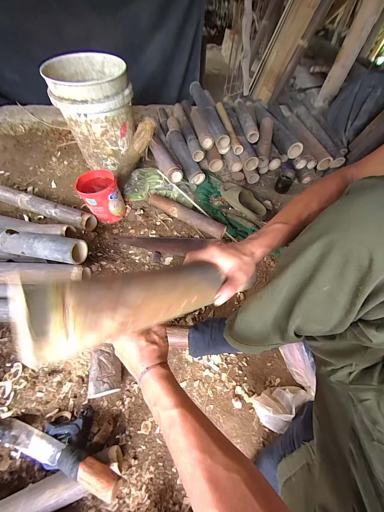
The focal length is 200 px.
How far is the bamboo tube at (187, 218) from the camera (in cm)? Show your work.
Edges: (149, 196), (224, 234)
Physical size: about 34.8 cm
Size in pixels = sqrt((224 - 149)^2 + (234 - 196)^2) = 84 px
Depth = focal length * physical size / size in pixels = 200 * 34.8 / 84 = 82.9 cm
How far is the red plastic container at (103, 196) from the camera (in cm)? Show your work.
Edges: (90, 170), (111, 223)
Physical size: about 22.7 cm
Size in pixels = sqrt((111 - 90)^2 + (223 - 170)^2) = 57 px
Depth = focal length * physical size / size in pixels = 200 * 22.7 / 57 = 79.6 cm
